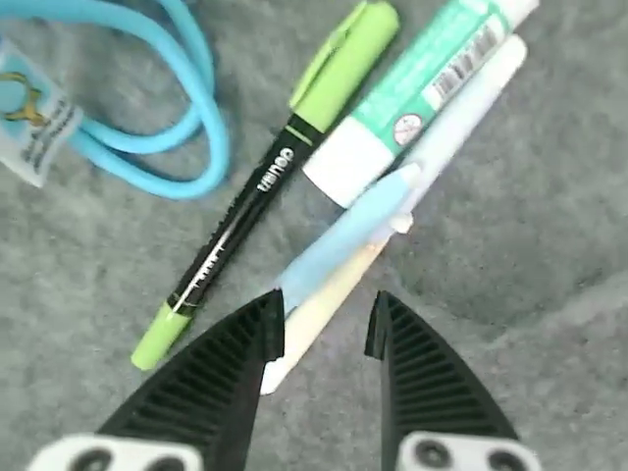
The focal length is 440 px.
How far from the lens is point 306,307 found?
0.153 m

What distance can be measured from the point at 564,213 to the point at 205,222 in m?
0.125

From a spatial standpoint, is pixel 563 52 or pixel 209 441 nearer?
pixel 209 441

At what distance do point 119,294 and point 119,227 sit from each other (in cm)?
2.5

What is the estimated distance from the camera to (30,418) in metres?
0.170

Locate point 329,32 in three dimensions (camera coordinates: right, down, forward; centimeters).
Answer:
(0.2, -6.5, 14.1)

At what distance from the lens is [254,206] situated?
144 millimetres

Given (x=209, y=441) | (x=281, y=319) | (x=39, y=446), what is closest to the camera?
(x=209, y=441)

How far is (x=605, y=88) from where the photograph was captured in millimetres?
147

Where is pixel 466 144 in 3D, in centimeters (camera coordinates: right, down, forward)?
(4.9, -3.1, 15.0)

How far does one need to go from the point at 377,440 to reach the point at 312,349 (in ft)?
0.147

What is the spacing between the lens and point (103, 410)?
169 millimetres

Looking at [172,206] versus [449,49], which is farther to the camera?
[172,206]

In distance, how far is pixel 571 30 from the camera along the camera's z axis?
0.469 ft

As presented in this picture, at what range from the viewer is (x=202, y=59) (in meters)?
0.138

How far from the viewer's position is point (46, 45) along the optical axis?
14.0 centimetres

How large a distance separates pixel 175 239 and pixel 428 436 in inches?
4.31
